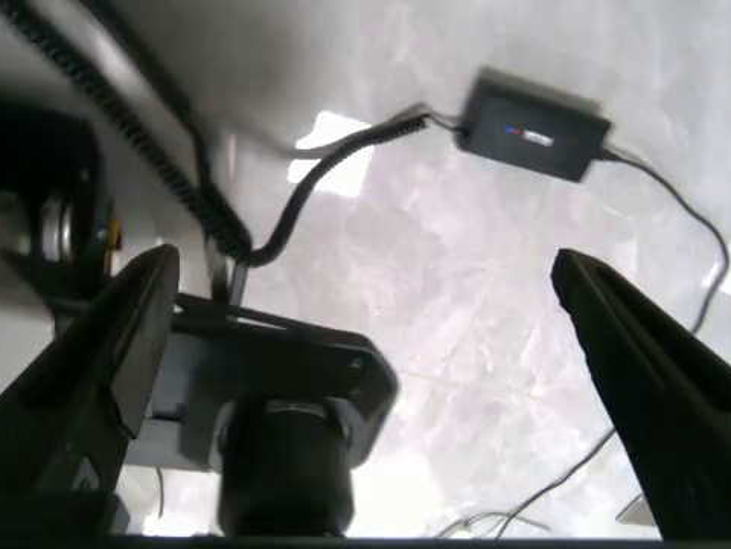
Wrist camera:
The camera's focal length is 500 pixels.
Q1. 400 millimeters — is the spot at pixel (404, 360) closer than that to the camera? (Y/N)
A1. N

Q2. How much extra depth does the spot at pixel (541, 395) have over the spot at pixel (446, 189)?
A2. 290 millimeters

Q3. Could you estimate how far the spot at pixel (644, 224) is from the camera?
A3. 901 millimeters

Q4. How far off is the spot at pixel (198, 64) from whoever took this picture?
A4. 669 millimeters

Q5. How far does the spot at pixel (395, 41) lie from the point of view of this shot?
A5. 684 millimeters

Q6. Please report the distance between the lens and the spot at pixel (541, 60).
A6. 728 millimeters

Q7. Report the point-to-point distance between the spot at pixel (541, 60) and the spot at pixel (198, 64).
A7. 481 millimeters

